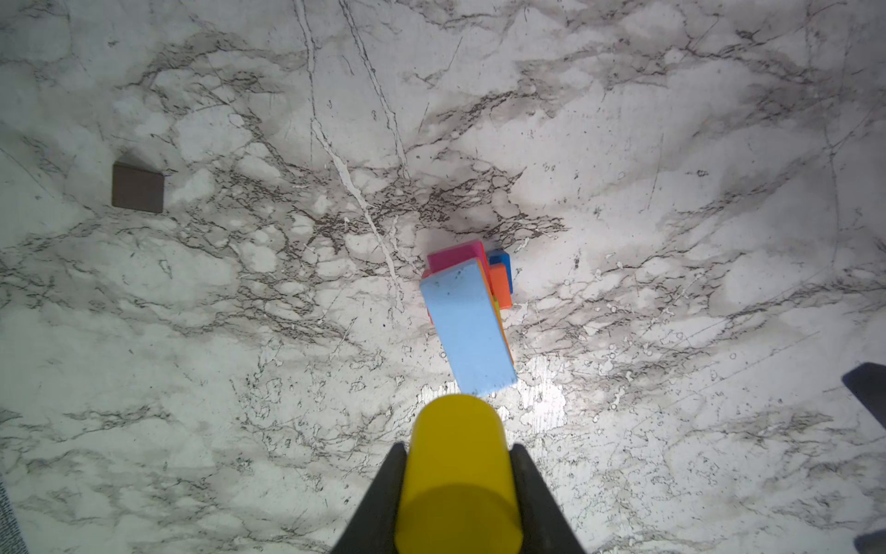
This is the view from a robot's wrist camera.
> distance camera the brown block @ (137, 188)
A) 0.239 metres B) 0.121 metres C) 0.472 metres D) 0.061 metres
A)
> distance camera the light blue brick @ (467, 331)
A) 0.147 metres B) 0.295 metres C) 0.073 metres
A)
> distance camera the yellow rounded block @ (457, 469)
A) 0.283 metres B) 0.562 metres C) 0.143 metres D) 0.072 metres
D)
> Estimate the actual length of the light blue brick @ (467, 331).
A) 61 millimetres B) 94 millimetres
A)
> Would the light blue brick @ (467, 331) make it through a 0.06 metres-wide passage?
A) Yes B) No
A)
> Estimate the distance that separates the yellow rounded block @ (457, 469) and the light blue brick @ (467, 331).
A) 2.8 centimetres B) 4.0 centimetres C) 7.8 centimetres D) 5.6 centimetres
C)
